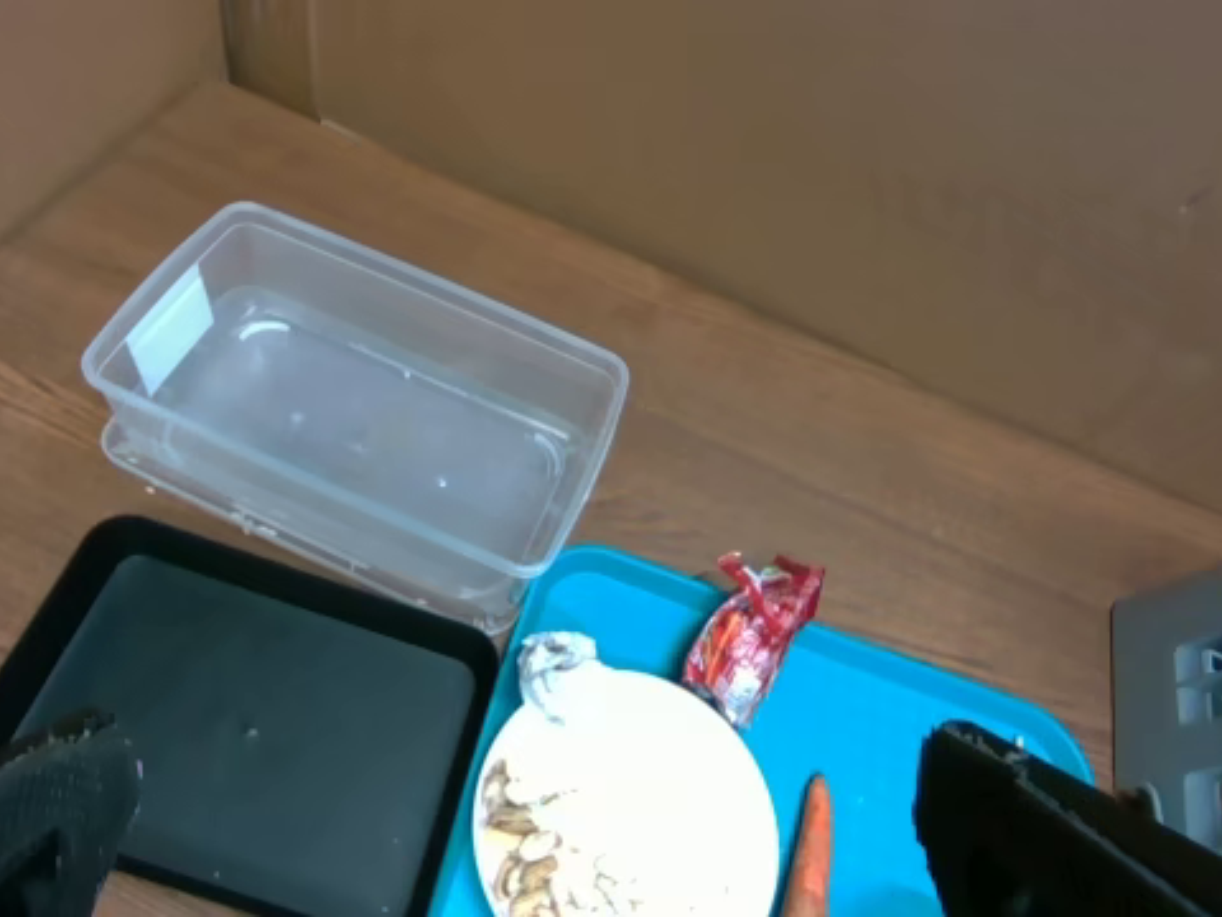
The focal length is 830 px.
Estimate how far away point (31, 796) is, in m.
0.08
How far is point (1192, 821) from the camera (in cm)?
52.0
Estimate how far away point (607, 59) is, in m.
0.66
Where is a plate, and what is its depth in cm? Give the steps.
Location: (645, 742)
Opposite edges: (627, 671), (627, 867)
Size in pixels = 867 − 671 = 196 px
True size ≈ 11.5 cm
Depth = focal length × true size / size in pixels = 830 × 11.5 / 196 = 48.7 cm
